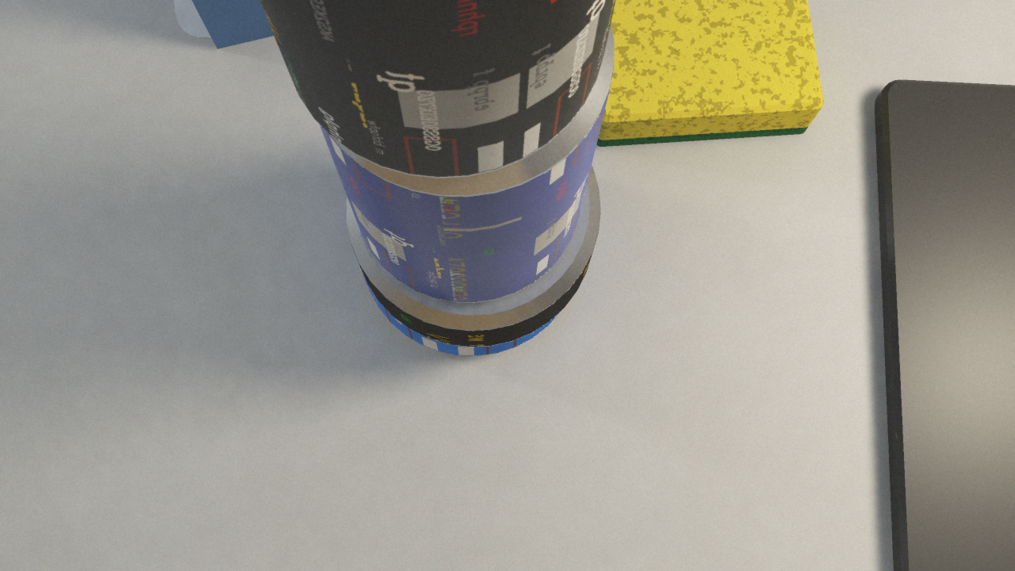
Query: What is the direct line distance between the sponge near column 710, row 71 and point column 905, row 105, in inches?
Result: Around 3.2 in, point to point.
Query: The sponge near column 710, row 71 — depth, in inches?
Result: Roughly 16.6 in.
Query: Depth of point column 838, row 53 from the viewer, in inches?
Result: That's 17.9 in.
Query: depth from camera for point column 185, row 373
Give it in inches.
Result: 16.4 in from the camera.
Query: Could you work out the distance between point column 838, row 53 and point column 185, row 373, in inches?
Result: Roughly 11.5 in in a straight line.
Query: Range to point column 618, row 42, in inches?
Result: Depth: 16.7 in.
